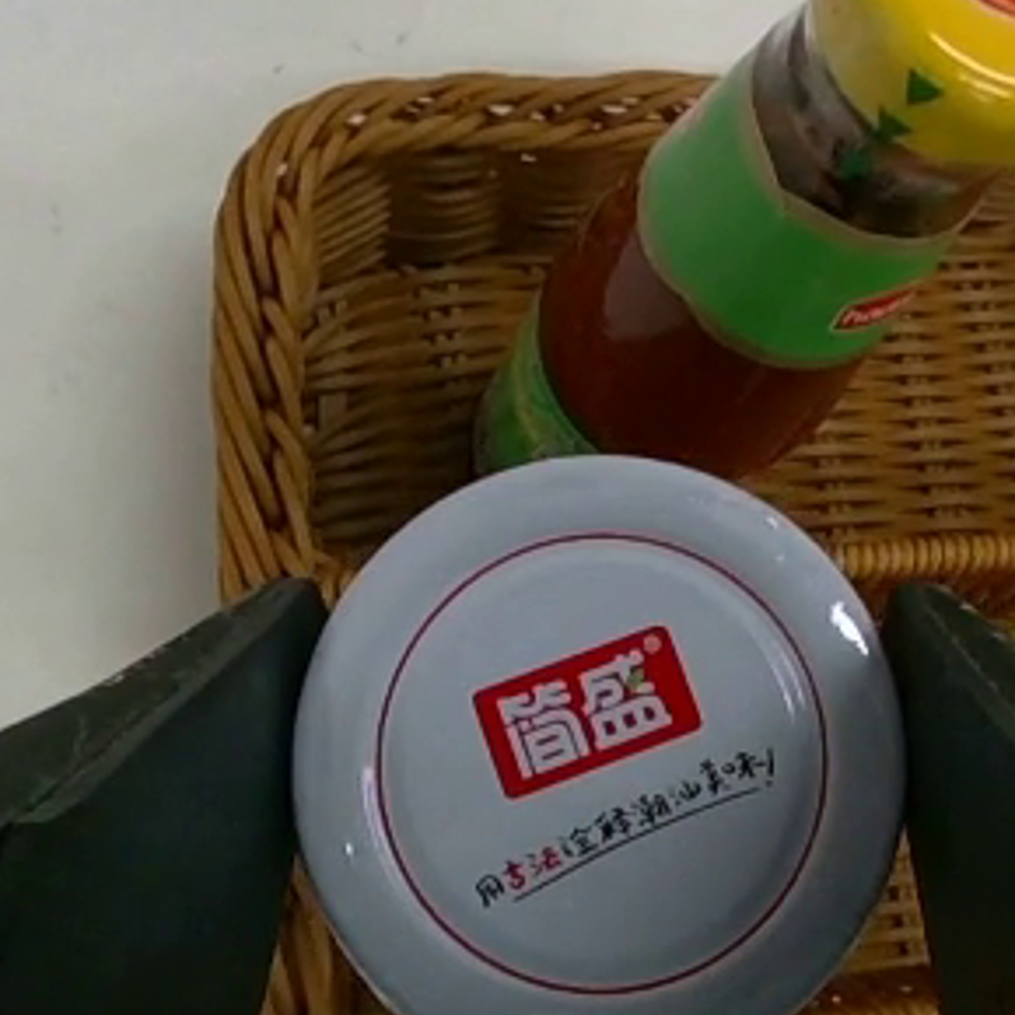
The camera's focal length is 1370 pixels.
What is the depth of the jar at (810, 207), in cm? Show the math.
Physical size ≈ 3.7 cm
Edges: (693, 109), (912, 294)
Size in the image = sqrt((912 - 693)^2 + (294 - 109)^2) = 287 px
Depth = focal length * physical size / size in the image = 1370 * 3.7 / 287 = 17.7 cm
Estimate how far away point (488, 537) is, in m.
0.134
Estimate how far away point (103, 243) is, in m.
0.314
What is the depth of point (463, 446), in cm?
31.1
